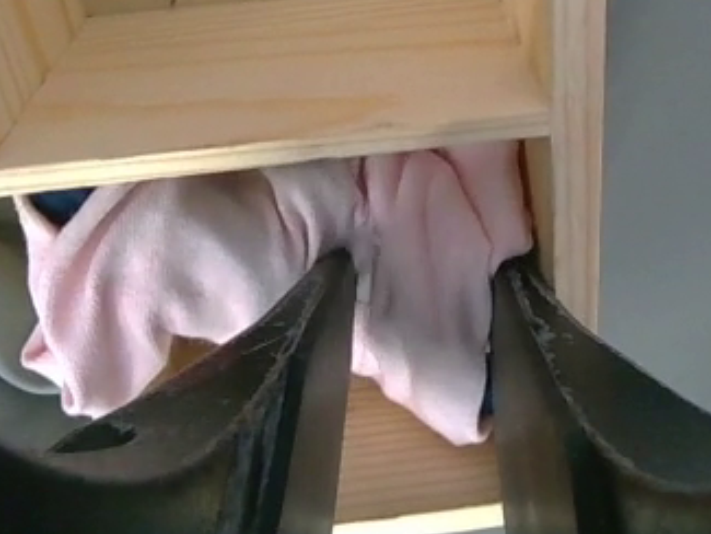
- The pink fabric @ (176, 257) — left of the gripper or not? (yes/no)
- yes
- In this picture, how far from the camera is the pink fabric @ (176, 257)?
- Maybe 5.0 inches.
